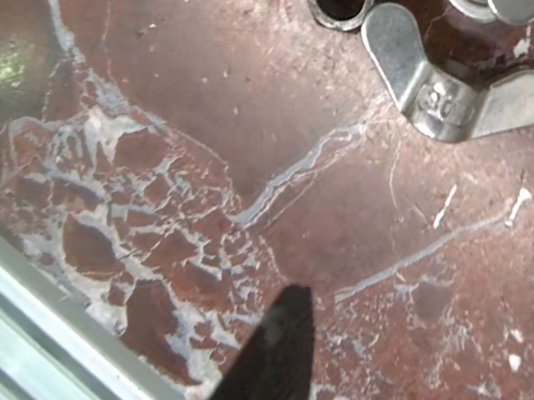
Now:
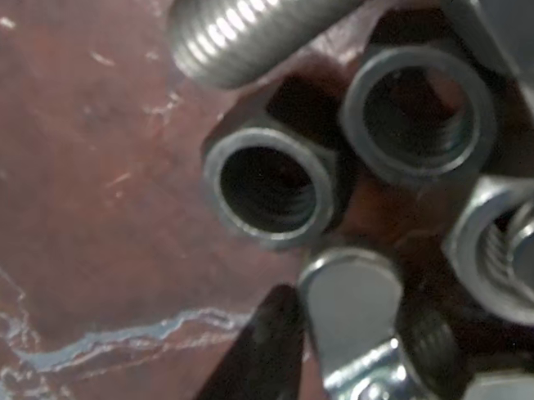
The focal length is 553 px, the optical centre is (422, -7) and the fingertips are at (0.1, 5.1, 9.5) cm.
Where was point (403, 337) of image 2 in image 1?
[434, 60]
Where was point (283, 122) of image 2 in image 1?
out of view
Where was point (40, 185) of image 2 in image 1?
[227, 77]
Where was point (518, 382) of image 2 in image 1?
[521, 82]
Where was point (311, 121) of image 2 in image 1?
out of view
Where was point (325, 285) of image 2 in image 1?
[373, 21]
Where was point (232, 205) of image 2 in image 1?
[323, 9]
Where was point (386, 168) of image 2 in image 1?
out of view
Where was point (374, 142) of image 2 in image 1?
out of view
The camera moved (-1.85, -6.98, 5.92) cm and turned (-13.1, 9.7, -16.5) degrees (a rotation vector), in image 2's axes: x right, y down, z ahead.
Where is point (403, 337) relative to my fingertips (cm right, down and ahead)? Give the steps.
Match in image 1: (434, 60)
Lens distortion: small
With the camera's turn undone = (434, 60) rotated by (13.1, -9.7, 16.5) degrees = (339, -78)
Shift in y = -78 − 337 = -415 px
Pixels from centre = -78 − (-7) = -71 px
Depth = (focal length × move down − pixels from centre × move ahead) ÷ shift = (553 × (-6.98) − (-71) × 5.92) ÷ (-415) = (-3859.94 − (-420.32)) ÷ (-415) = -3439.62 ÷ (-415) = 8.3 cm
Right of the camera ≈ -0.3 cm
Down from the camera ≈ 4.8 cm
From the fingertips = (right, down, depth) − fingertips = (-0.3, 4.8, 8.3) − (0.1, 5.1, 9.5) = (-0.4, -0.3, -1.2) cm
Would the fingertips close on that exact spot? yes
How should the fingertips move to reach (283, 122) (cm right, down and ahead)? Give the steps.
Match in image 1: out of view, so can't triangulate
Depth by eye ≈ 7.8 cm
Right of the camera = (x − centre x) × depth ÷ focal length = (283 − 422) × 7.8 ÷ 553 = -2.0 cm
Down from the camera = (y − centre y) × depth ÷ focal length = (122 − (-7)) × 7.8 ÷ 553 = 1.8 cm
From the fingertips = (right, down, depth) − fingertips = (-2.0, 1.8, 7.8) − (0.1, 5.1, 9.5) = (-2.1, -3.3, -1.7) cm
Would the fingertips close on that exact spot? no
